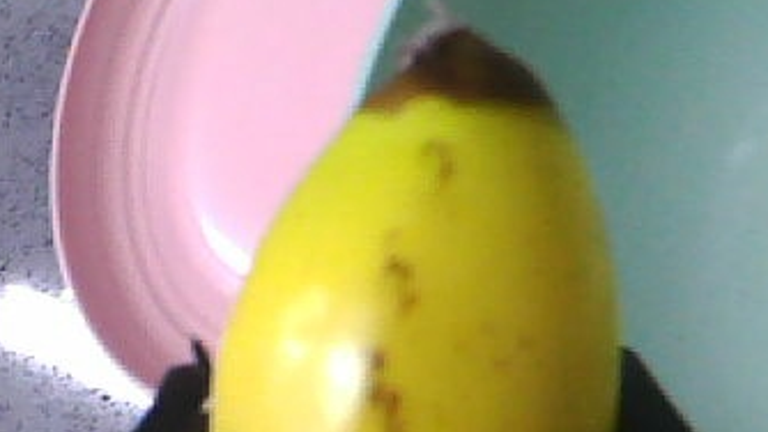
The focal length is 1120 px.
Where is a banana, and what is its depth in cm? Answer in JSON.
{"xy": [417, 398], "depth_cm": 7.9}
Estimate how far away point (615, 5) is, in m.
0.223
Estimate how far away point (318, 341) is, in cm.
8.2
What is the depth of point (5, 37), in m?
0.479
